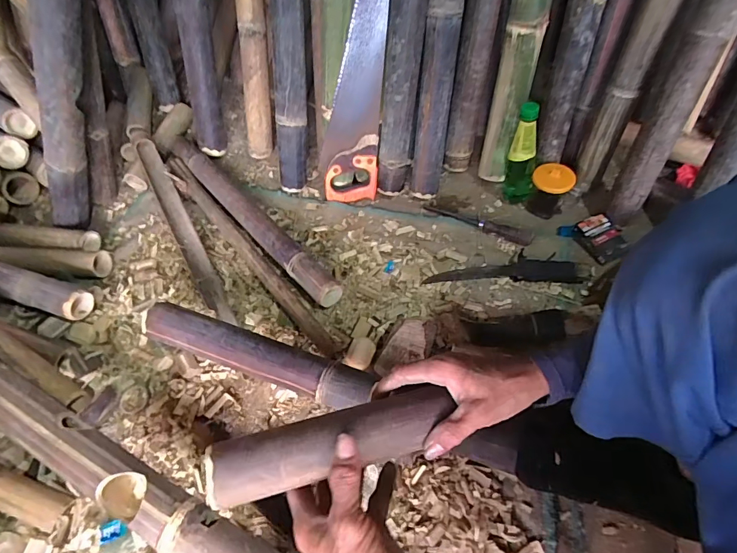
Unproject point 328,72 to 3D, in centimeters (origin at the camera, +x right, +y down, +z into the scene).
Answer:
(-8.0, -41.1, 84.4)

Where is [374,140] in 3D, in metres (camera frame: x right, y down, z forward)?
(0.013, -0.284, 0.873)

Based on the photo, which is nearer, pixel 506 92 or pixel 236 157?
pixel 506 92

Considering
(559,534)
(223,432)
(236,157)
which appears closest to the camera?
(559,534)

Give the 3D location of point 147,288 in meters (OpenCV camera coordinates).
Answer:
(-0.442, 0.024, 0.836)

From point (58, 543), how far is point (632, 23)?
3.938 feet

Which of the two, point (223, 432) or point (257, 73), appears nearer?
point (223, 432)

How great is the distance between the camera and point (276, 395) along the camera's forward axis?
0.706 m

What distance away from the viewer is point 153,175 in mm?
961

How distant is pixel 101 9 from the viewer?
41.94 inches

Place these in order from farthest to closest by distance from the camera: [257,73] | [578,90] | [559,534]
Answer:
[257,73]
[578,90]
[559,534]

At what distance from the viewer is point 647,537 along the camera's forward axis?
0.549 metres

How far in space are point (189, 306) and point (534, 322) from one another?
640 mm

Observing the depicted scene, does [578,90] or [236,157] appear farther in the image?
[236,157]

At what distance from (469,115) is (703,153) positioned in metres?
0.462

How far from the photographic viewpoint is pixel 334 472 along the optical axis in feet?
1.148

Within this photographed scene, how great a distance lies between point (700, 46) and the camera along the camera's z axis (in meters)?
0.631

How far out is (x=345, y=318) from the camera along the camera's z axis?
780 millimetres

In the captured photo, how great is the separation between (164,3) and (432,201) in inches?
34.96

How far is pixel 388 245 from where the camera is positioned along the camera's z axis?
861 millimetres

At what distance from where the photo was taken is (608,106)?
2.534 ft

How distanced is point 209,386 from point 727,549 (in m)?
0.680

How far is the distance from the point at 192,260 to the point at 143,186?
321 mm
